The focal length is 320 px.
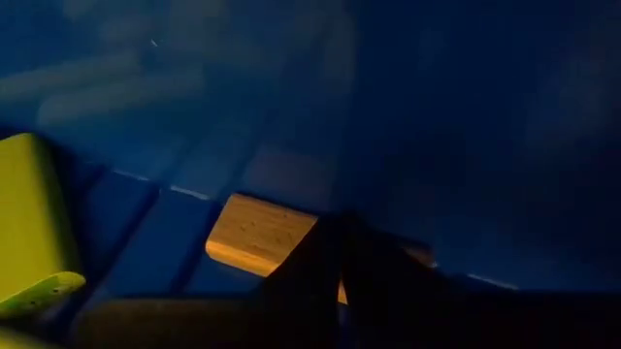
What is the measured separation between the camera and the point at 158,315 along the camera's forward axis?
3.5cm

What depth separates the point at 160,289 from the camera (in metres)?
0.109

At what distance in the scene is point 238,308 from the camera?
3.5 centimetres

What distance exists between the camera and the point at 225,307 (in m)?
0.035

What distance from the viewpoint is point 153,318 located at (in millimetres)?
35

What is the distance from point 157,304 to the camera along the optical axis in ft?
0.114

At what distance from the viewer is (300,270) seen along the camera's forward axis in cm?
6.5
